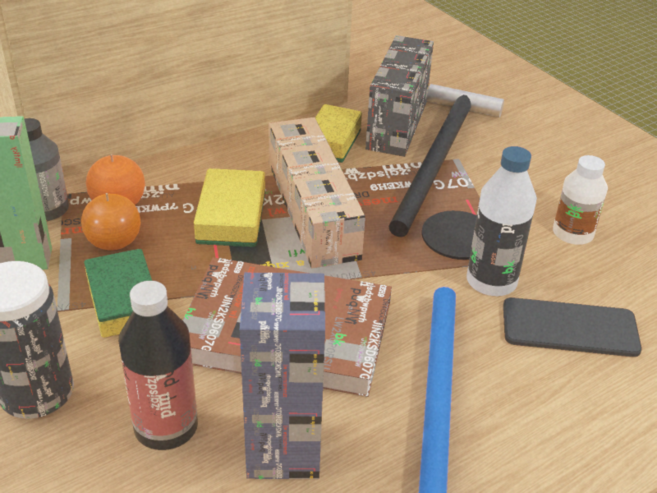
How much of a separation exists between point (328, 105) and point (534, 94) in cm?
33.6

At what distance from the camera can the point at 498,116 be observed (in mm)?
1304

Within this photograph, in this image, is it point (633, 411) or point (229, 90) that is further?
point (229, 90)

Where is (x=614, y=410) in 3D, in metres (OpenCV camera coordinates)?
(0.286, 0.164, 0.894)

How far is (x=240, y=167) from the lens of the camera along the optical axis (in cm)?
119.8

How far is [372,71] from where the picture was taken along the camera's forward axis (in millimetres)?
1411

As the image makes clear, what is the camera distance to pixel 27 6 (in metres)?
1.01

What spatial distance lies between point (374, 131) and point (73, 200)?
406 millimetres

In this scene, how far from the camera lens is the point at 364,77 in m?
1.39

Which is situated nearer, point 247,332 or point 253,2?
point 247,332

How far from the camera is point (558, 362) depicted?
941mm

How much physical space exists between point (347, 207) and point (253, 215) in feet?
0.39

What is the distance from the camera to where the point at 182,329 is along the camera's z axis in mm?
781

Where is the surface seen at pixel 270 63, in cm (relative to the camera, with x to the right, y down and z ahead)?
(-7.9, -25.0, 122.3)

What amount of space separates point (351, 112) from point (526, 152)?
14.85 inches

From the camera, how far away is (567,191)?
3.480ft

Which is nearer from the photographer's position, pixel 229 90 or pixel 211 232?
pixel 211 232
